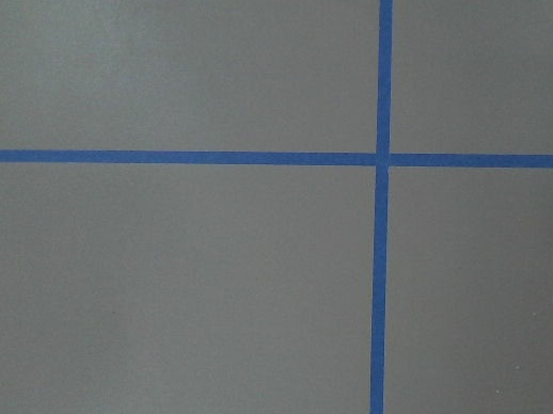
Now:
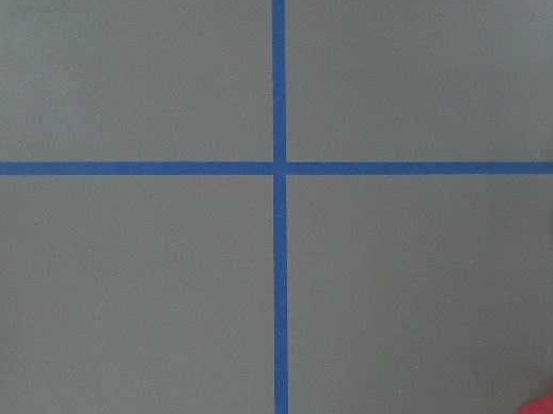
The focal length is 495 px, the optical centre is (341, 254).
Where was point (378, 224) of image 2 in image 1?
[481, 218]
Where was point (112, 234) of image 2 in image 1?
[220, 221]
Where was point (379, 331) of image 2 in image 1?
[479, 328]
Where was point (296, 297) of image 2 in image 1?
[394, 289]
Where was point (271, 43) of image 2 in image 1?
[378, 33]
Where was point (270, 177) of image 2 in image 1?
[372, 168]
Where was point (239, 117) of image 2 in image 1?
[344, 108]
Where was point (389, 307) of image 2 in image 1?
[490, 304]
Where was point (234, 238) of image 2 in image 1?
[335, 228]
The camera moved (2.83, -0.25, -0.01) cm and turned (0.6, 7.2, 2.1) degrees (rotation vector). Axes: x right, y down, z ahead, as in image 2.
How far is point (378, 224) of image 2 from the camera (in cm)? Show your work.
In image 1: (481, 218)
Lens distortion: small
Corrected for the turn = (481, 218) rotated by (-0.6, -7.2, -2.1) degrees = (414, 220)
Parallax in x = 414 - 378 = 36 px
Pixels from centre = 414 - 341 = 73 px
Depth = (focal length × move right - pixels from centre × move ahead) / parallax = (495 × 2.83 - 73 × (-0.01)) / 36 = (1400.85 - (-0.73)) / 36 = 1401.58 / 36 = 38.9 cm
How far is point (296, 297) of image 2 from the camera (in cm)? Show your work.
In image 1: (394, 289)
Lens distortion: small
Corrected for the turn = (394, 289) rotated by (-0.6, -7.2, -2.1) degrees = (333, 293)
Parallax in x = 333 - 296 = 37 px
Pixels from centre = 333 - 341 = -8 px
Depth = (focal length × move right - pixels from centre × move ahead) / parallax = (495 × 2.83 - (-8) × (-0.01)) / 37 = (1400.85 - 0.08) / 37 = 1400.77 / 37 = 37.9 cm
